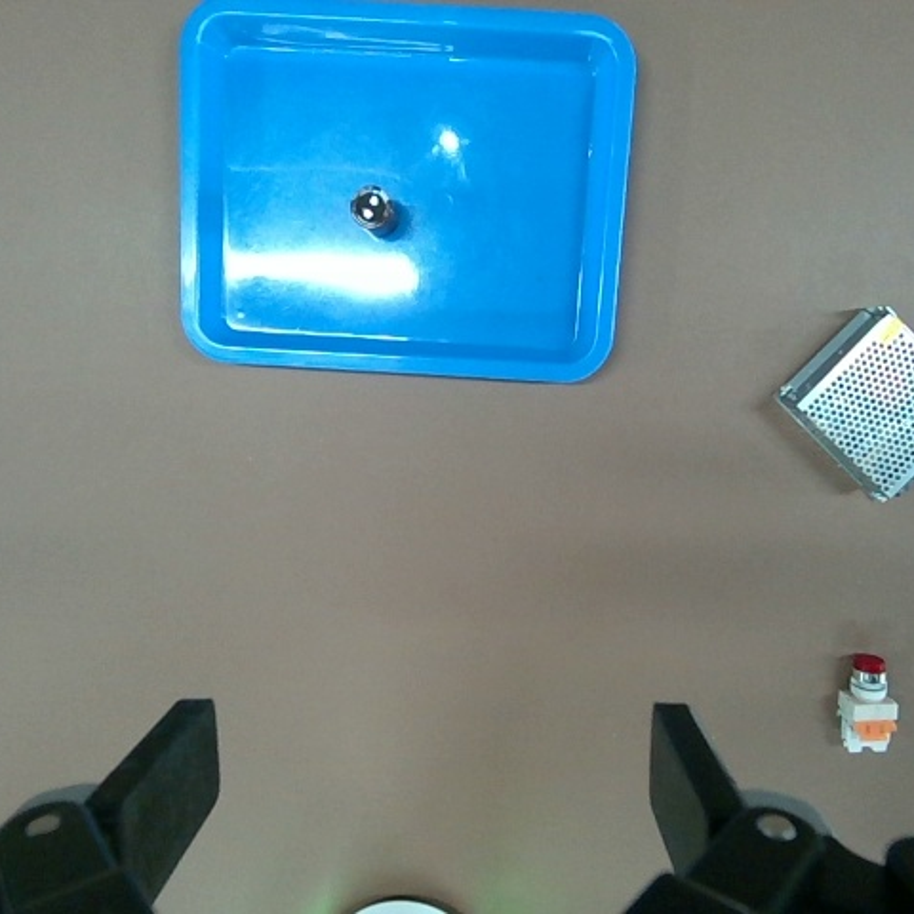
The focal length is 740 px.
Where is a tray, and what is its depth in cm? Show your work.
Location: (216, 191)
Endpoints: (180, 175), (625, 201)
Apparent span = √((625 - 180)² + (201 - 175)²) = 446 px
Real span ≈ 33.4 cm
Distance from the camera = focal length × real span / apparent span = 740 × 33.4 / 446 = 55.4 cm
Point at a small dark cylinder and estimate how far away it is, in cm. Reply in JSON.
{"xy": [374, 210], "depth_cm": 53.1}
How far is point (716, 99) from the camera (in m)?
0.563
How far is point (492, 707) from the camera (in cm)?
64.8
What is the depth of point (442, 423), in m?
0.606
